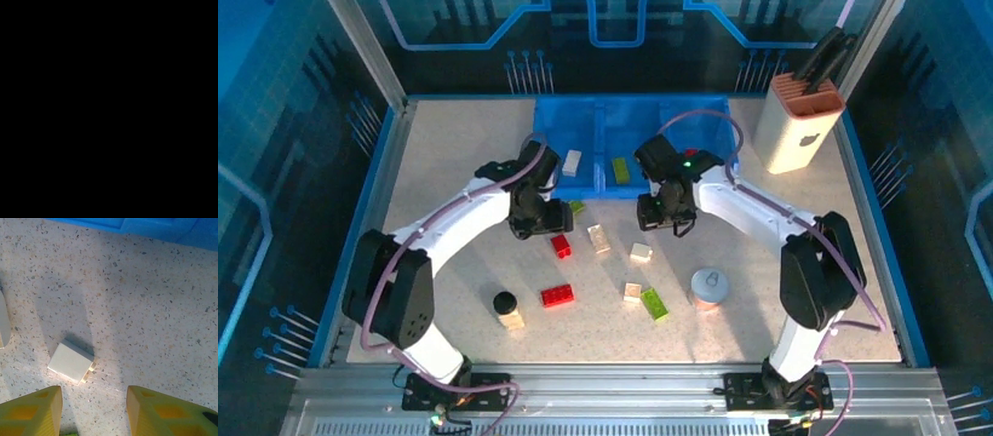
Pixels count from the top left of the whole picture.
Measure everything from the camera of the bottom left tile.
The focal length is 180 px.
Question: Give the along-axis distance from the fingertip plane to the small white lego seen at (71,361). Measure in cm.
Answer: Close to 7.6 centimeters.

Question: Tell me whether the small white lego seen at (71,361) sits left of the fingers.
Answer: yep

